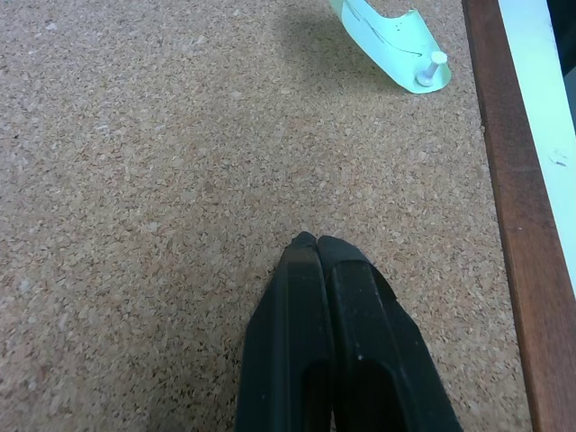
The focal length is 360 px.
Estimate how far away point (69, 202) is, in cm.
10.7
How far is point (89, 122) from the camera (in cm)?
12.2
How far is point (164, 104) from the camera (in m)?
0.129
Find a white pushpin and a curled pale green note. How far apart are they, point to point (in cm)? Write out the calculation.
White pushpin: at (438, 58), depth ≈ 13.4 cm
Curled pale green note: at (400, 44), depth ≈ 15.6 cm
Gap across the image ≈ 1.8 cm
Depth gap = 15.6 - 13.4 = 2.2 cm
Straight-line distance = sqrt(gap across the image^2 + depth gap^2) = sqrt(1.8^2 + 2.2^2) = 2.8 cm
